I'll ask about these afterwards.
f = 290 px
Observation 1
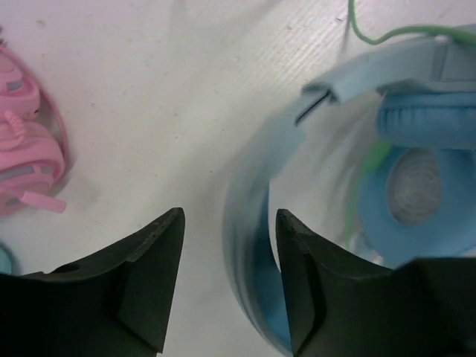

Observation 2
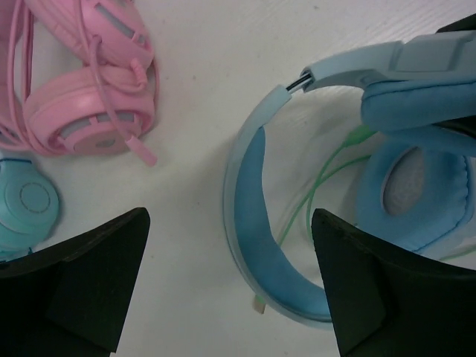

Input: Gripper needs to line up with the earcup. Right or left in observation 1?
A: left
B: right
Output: B
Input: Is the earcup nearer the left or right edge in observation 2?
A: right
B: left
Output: B
